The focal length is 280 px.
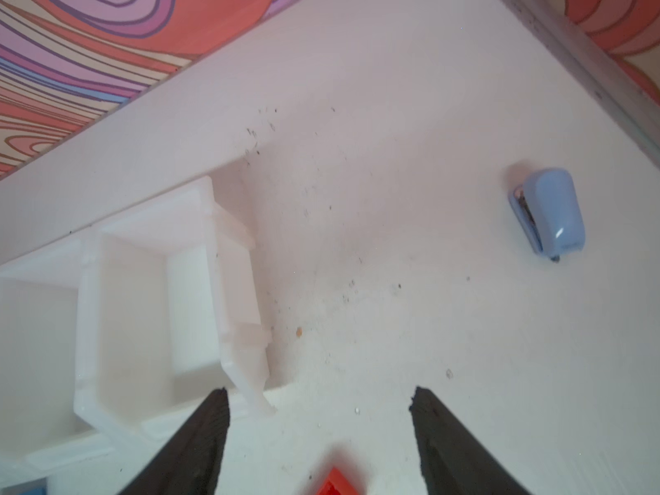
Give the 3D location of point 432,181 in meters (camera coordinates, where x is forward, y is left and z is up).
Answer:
(0.265, -0.095, 0.058)

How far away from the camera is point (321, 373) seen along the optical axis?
24.1 centimetres

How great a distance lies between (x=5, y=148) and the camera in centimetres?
42.3

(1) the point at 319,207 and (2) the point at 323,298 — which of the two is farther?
(1) the point at 319,207

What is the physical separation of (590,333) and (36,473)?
494 mm

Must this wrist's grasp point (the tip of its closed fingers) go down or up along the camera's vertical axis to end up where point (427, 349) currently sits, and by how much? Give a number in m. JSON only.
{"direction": "down", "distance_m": 0.027}

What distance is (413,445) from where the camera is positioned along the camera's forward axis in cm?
21.3

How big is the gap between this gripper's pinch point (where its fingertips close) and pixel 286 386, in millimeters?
166

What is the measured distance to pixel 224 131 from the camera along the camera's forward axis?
1.119ft

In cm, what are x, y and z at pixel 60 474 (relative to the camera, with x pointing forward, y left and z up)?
(26.7, 27.2, -21.5)

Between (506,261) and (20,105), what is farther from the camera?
(20,105)

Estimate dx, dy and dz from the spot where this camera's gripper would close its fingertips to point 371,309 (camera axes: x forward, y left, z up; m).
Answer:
(0.151, -0.041, -0.001)

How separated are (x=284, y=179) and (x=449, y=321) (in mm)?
207

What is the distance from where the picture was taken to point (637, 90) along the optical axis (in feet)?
0.961

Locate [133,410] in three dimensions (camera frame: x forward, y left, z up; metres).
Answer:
(0.222, 0.163, -0.126)

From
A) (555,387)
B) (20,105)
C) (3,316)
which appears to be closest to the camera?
(555,387)

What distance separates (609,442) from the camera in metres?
0.192

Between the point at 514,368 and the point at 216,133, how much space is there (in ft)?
1.245

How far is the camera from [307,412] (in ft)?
0.770

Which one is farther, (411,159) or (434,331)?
(411,159)

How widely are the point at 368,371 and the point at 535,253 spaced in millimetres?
161

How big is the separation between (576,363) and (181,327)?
1.098 ft

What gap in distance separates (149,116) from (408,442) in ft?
1.555

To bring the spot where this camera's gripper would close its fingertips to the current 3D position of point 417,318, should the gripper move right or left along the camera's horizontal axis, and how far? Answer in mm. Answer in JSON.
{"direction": "right", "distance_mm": 78}

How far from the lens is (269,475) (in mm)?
228

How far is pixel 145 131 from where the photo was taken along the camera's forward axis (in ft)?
1.228

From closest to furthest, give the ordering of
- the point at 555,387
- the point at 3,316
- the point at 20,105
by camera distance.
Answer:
1. the point at 555,387
2. the point at 3,316
3. the point at 20,105
